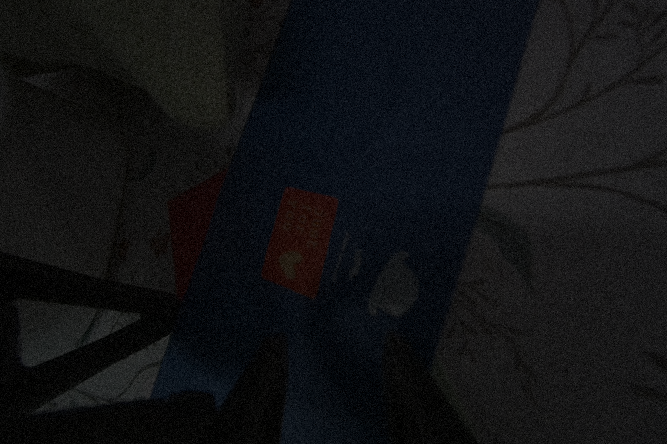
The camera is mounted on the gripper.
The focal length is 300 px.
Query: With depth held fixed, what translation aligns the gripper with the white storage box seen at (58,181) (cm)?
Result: Move the gripper 14.4 centimetres to the left and 2.0 centimetres up.
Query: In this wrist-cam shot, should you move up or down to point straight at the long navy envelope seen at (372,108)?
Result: Up.
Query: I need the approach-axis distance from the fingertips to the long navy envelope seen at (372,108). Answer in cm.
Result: 5.9 centimetres along the approach axis.
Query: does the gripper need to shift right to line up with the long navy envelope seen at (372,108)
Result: yes
